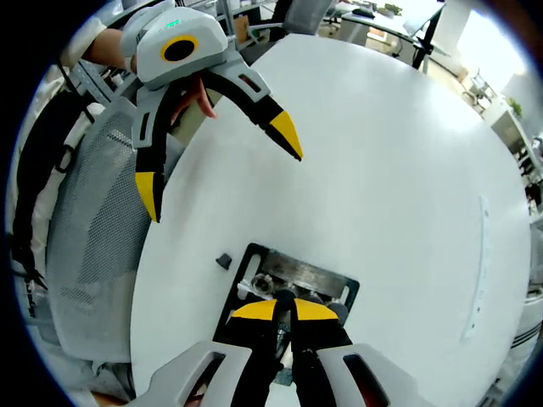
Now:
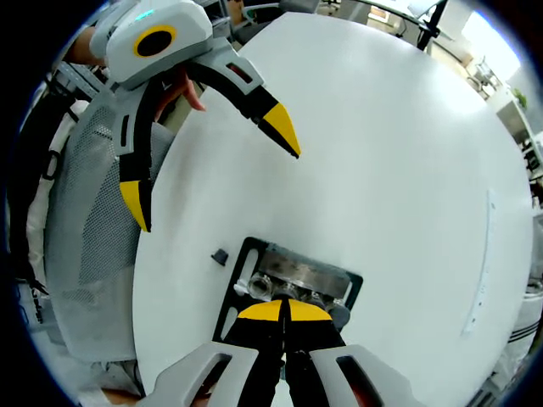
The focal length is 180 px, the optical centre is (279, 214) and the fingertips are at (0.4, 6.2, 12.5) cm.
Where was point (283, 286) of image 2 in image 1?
[284, 285]
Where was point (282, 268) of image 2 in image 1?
[284, 268]
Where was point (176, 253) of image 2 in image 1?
[182, 256]
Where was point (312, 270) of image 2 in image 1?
[311, 271]
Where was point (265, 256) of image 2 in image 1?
[267, 259]
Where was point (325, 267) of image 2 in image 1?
[323, 270]
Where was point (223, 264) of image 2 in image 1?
[226, 268]
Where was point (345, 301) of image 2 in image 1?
[344, 302]
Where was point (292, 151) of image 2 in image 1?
[295, 154]
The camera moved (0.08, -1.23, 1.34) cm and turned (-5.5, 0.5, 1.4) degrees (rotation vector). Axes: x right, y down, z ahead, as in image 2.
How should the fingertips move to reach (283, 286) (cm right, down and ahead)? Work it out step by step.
In image 1: (284, 285)
Lens distortion: small
With the camera's turn undone = (284, 285) rotated by (5.5, -0.5, -1.4) degrees = (284, 266)
Disparity in y = 266 - 286 = -20 px
Pixels from centre = 266 - 214 = 52 px
Depth = (focal length * move down - pixels from centre * move ahead) / disparity = (180 * (-1.23) - 52 * 1.34) / (-20) = (-221.4 - 69.68) / (-20) = -291.08 / (-20) = 14.6 cm
Right of the camera ~ 0.4 cm
Down from the camera ~ 6.1 cm
From the fingertips = (right, down, depth) - fingertips = (0.4, 6.1, 14.6) - (0.4, 6.2, 12.5) = (0.0, -0.1, 2.1) cm
Between the fingers? no
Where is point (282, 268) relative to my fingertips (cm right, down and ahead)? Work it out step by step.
In image 1: (284, 268)
Lens distortion: small
With the camera's turn undone = (284, 268) rotated by (5.5, -0.5, -1.4) degrees = (283, 250)
Disparity in y = 250 - 268 = -18 px
Pixels from centre = 250 - 214 = 36 px
Depth = (focal length * move down - pixels from centre * move ahead) / disparity = (180 * (-1.23) - 36 * 1.34) / (-18) = (-221.4 - 48.24) / (-18) = -269.64 / (-18) = 15.0 cm
Right of the camera = (x - centre x) * depth / focal length = (282 - 279) * 15.0 / 180 = 0.2 cm
Down from the camera = (y - centre y) * depth / focal length = (268 - 214) * 15.0 / 180 = 4.5 cm
From the fingertips = (right, down, depth) - fingertips = (0.2, 4.5, 15.0) - (0.4, 6.2, 12.5) = (-0.2, -1.7, 2.5) cm
Between the fingers? no
